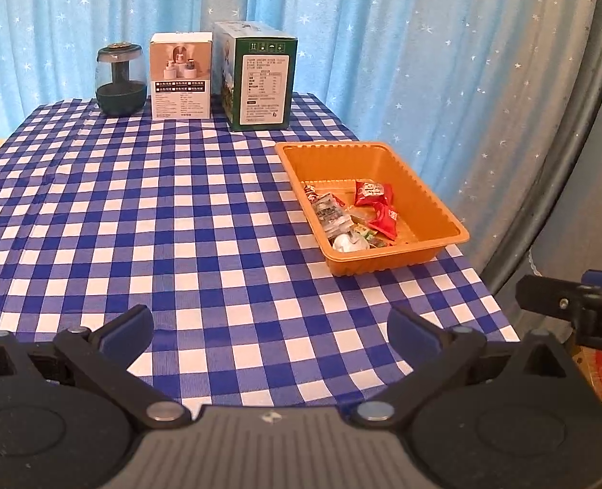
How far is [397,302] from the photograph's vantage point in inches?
16.97

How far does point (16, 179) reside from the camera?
19.14 inches

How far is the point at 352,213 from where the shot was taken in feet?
1.775

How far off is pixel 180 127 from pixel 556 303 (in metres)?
0.715

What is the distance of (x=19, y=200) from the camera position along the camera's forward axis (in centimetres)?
45.1

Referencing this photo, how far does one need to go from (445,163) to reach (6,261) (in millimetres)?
1257

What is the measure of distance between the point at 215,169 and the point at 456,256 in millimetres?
415

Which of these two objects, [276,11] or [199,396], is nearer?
[199,396]

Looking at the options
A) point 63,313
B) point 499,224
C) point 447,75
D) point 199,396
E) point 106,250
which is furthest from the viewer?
point 499,224

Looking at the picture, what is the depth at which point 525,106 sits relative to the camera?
3.281 feet

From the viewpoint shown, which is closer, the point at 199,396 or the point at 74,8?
the point at 199,396

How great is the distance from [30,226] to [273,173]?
1.346 ft

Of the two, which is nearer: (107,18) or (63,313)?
(63,313)

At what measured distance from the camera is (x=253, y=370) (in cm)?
33.9

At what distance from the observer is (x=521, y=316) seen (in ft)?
3.964

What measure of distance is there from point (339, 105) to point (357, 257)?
79.9cm

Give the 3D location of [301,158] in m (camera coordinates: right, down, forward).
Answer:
(0.001, -0.140, 0.578)

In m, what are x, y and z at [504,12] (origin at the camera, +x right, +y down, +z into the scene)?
(0.642, -0.684, 0.796)

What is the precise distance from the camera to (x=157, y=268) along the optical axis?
414 mm

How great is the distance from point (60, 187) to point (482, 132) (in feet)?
4.111

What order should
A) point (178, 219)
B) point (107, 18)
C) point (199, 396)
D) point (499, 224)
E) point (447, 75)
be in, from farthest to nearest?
point (499, 224)
point (447, 75)
point (107, 18)
point (178, 219)
point (199, 396)

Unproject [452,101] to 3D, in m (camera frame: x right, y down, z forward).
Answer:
(0.488, -0.439, 1.003)

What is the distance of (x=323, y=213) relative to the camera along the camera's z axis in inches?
18.99
